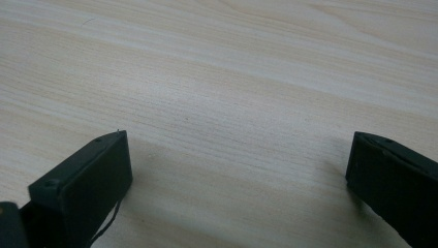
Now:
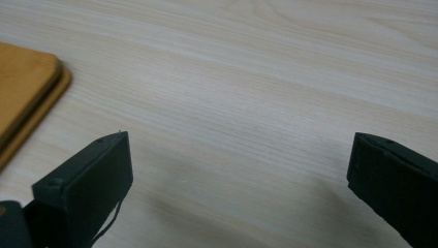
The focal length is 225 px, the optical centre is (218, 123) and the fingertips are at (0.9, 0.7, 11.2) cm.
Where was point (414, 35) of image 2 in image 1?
[352, 22]
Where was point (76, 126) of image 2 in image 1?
out of view
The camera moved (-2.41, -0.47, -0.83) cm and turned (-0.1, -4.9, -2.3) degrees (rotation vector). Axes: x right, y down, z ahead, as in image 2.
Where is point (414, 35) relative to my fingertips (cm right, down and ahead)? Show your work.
Match in image 1: (352, 22)
Lens distortion: small
Without the rotation = (352, 22) rotated by (0.1, 4.9, 2.3) degrees = (384, 22)
Disparity in x = 384 - 414 = -30 px
Pixels from centre = 384 - 218 = 166 px
Depth = (focal length × move right - pixels from centre × move ahead) / disparity = (225 × (-2.41) - 166 × (-0.83)) / (-30) = (-542.25 - (-137.78)) / (-30) = -404.47 / (-30) = 13.5 cm
Right of the camera = (x - centre x) × depth / focal length = (414 - 218) × 13.5 / 225 = 11.8 cm
Down from the camera = (y - centre y) × depth / focal length = (35 - 123) × 13.5 / 225 = -5.3 cm
From the fingertips = (right, down, depth) - fingertips = (11.8, -5.3, 13.5) - (0.9, 0.7, 11.2) = (10.9, -6.0, 2.3) cm
Between the fingers? no
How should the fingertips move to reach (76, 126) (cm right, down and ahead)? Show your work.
Match in image 1: out of view, so can't triangulate
Depth ≈ 12.6 cm
Right of the camera = (x - centre x) × depth / focal length = (76 - 218) × 12.6 / 225 = -8.0 cm
Down from the camera = (y - centre y) × depth / focal length = (126 - 123) × 12.6 / 225 = 0.2 cm
From the fingertips = (right, down, depth) - fingertips = (-8.0, 0.2, 12.6) - (0.9, 0.7, 11.2) = (-8.9, -0.5, 1.4) cm
Between the fingers? no
